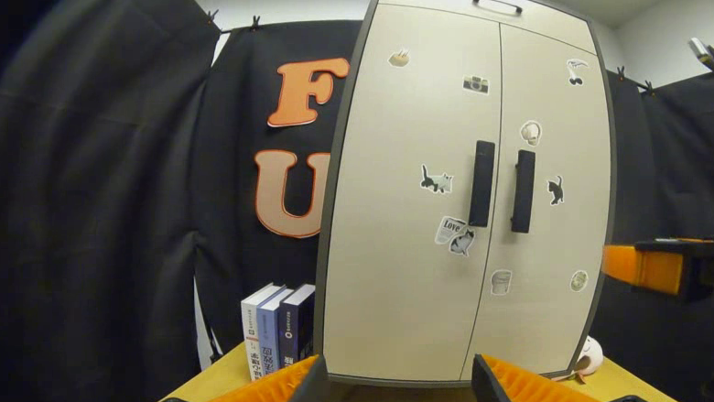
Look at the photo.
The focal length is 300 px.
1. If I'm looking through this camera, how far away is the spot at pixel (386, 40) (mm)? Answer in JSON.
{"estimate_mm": 478}
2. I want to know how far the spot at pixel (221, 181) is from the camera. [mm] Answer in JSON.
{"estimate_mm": 1018}
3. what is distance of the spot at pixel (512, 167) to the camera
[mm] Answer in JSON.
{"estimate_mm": 450}
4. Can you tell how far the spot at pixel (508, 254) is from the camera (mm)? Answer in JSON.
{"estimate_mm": 447}
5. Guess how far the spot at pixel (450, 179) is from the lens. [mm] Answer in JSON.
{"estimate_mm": 459}
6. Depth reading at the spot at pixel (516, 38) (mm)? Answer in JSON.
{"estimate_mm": 459}
